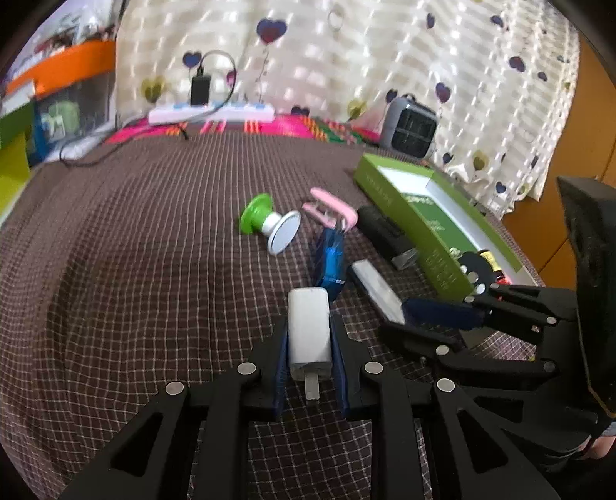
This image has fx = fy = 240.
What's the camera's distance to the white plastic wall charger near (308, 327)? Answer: ~105 millimeters
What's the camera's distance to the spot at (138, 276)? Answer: ~129 millimeters
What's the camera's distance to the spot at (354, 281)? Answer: ~171 millimeters
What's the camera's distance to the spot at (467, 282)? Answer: ~153 millimeters
